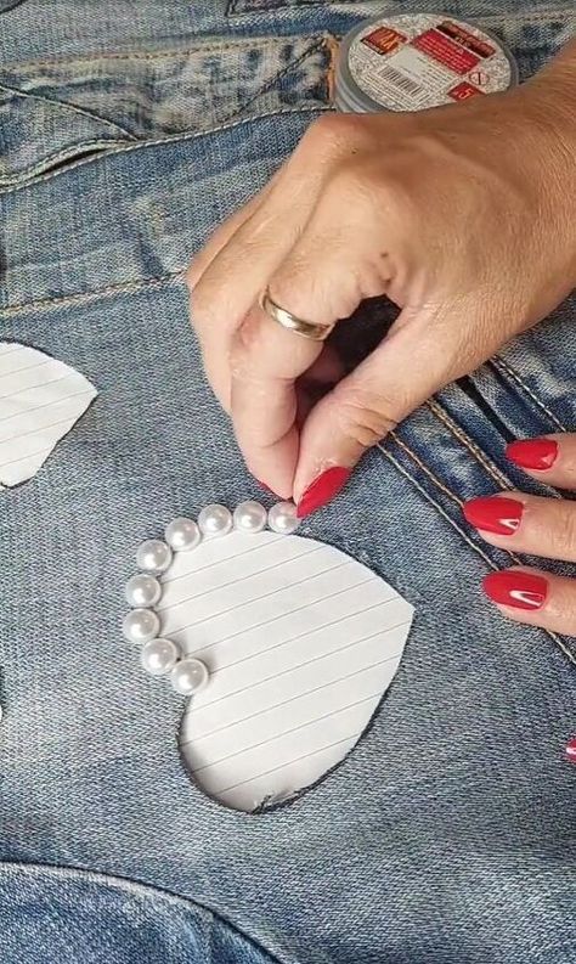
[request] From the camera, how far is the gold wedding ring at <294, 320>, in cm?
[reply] About 43.0 centimeters
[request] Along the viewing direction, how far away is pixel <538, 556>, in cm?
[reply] About 47.3 centimeters
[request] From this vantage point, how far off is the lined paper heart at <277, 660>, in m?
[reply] About 0.463 meters
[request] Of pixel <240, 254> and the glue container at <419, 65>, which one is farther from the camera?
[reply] The glue container at <419, 65>
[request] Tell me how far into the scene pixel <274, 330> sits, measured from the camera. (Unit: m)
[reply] About 0.433 meters
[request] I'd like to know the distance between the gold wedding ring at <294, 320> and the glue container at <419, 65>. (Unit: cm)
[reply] About 16.4 centimeters
